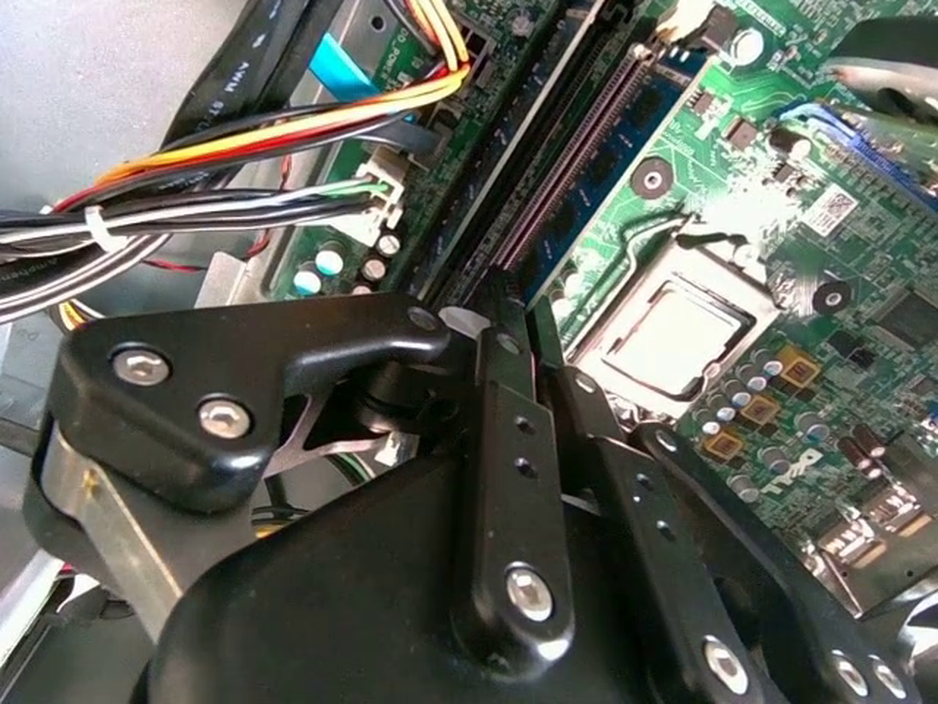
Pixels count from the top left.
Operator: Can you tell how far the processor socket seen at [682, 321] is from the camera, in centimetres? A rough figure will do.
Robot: 18 centimetres
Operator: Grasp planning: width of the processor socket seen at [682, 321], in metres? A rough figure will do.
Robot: 0.05 metres
